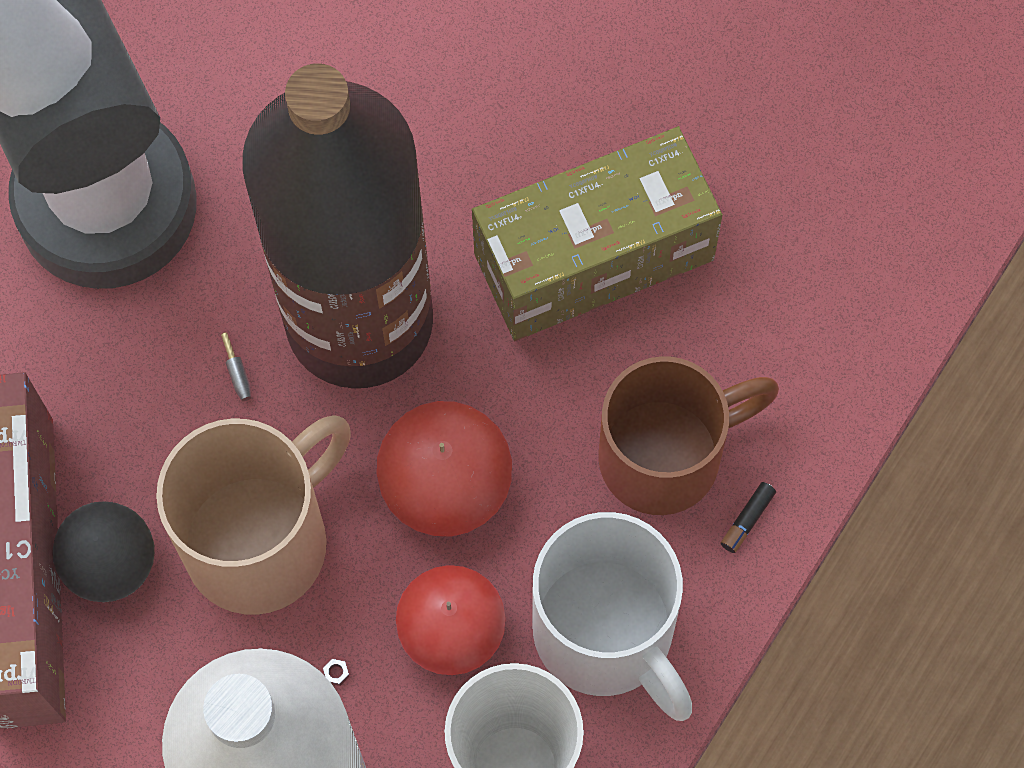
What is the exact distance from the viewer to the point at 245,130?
1.531 m

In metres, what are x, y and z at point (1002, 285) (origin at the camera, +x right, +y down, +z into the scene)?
(0.440, -0.088, 2.259)

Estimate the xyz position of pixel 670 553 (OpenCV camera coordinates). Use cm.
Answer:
(8.5, 9.0, 134.3)

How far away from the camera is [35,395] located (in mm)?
1418

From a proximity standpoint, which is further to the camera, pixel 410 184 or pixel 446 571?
pixel 446 571

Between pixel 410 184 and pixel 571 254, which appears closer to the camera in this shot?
pixel 410 184

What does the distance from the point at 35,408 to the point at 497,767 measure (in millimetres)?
328

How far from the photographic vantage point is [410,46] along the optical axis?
154.9 centimetres

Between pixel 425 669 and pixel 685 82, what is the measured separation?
0.396 meters

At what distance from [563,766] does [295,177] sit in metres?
0.352

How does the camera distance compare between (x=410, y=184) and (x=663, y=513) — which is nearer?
(x=410, y=184)

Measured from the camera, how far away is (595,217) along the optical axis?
1433 mm

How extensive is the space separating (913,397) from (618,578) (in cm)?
20.6

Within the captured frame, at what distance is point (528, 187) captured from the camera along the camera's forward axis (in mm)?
1439

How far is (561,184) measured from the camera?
1.440 m

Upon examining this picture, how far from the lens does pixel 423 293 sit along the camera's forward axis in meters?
1.413

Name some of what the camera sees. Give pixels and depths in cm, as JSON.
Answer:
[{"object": "battery", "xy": [748, 517], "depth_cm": 144.0}, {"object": "ball", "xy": [103, 551], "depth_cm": 139.0}]

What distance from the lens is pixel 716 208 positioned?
1.434m
